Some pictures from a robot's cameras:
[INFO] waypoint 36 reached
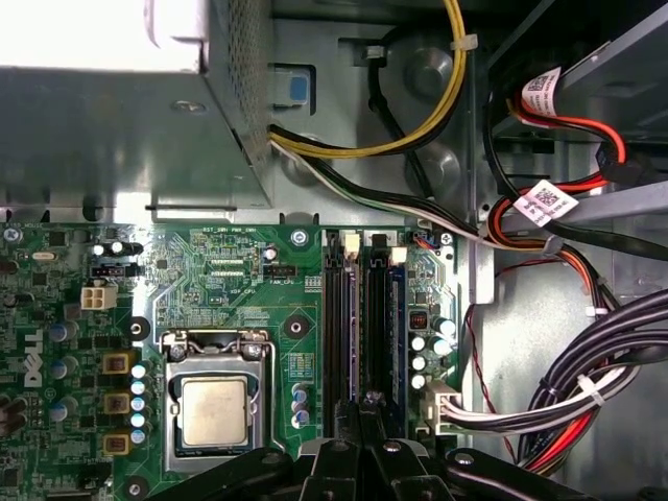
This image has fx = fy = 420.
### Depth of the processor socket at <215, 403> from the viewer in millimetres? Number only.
190

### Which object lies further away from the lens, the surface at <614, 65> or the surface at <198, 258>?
surface at <198, 258>

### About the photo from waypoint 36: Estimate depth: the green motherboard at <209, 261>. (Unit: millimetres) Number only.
197

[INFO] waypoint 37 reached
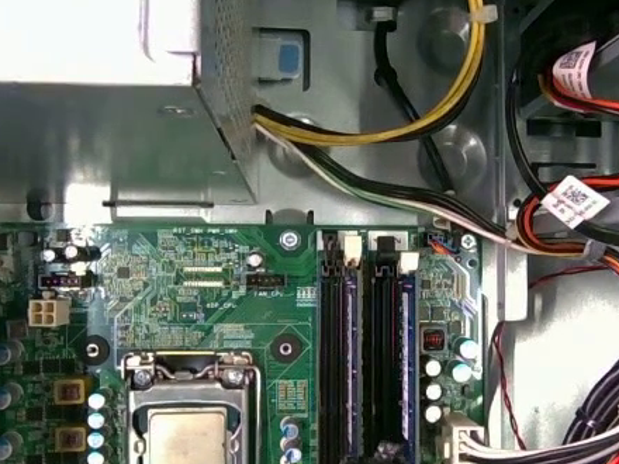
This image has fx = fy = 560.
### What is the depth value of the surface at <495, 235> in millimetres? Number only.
215

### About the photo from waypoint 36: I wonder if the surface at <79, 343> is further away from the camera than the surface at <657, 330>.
yes

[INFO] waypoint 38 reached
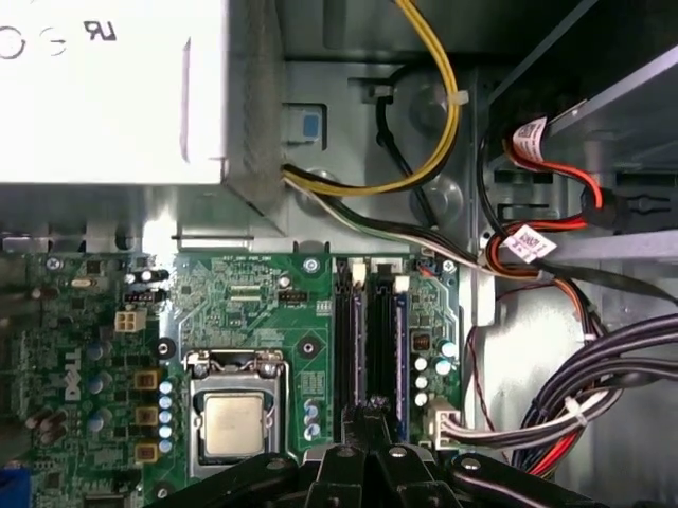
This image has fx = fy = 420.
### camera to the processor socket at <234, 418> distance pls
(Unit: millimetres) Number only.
212

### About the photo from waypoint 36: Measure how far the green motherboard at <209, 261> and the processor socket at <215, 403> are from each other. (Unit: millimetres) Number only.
66

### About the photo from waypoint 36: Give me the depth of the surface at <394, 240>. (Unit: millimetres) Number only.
202

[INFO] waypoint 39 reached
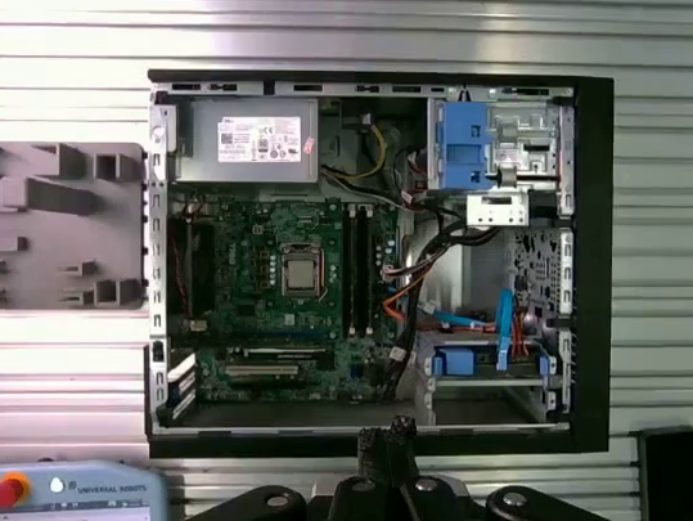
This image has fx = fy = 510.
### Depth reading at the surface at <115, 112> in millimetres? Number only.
550

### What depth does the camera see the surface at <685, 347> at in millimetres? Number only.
559

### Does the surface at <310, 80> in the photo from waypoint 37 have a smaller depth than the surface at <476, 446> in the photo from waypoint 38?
no

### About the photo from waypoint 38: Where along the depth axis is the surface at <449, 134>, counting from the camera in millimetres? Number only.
167

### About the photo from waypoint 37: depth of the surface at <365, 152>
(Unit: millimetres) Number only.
237

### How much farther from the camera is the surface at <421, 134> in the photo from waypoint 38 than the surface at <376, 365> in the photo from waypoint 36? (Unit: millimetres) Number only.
42

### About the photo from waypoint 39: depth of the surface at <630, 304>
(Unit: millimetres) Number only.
554

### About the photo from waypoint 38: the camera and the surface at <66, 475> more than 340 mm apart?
no

